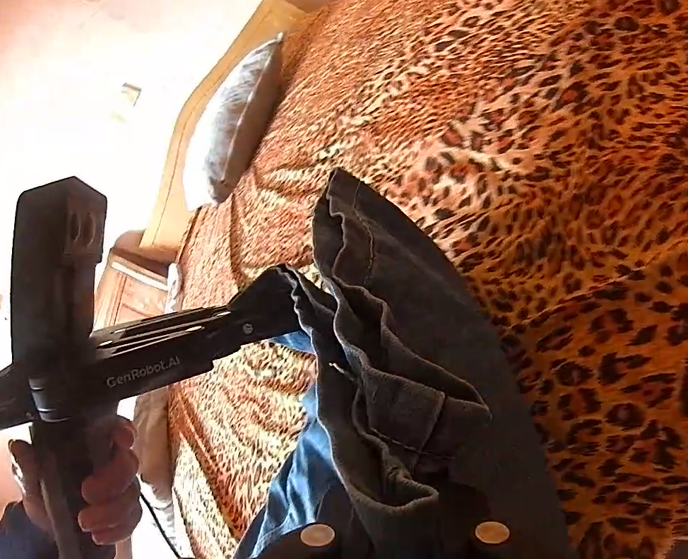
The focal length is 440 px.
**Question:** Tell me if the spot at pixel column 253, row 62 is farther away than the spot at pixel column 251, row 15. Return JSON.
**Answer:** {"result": false}

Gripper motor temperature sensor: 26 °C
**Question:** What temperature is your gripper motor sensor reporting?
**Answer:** My gripper motor sensor reads 26 °C.

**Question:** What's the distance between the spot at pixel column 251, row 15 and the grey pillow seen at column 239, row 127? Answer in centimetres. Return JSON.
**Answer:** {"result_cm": 78.7}

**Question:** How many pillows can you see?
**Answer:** Just one pillow.

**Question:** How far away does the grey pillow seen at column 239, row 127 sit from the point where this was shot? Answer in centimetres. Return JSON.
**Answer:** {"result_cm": 103.2}

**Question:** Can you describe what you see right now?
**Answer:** I see a dark grey garment being held by grippers over a bed with a leopard-print cover, with a pillow near the headboard and a person's hand holding a black gripper device on the left.

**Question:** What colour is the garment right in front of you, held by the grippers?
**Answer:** The garment is dark grey.

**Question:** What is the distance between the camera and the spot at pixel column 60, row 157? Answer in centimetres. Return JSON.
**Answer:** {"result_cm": 149.8}

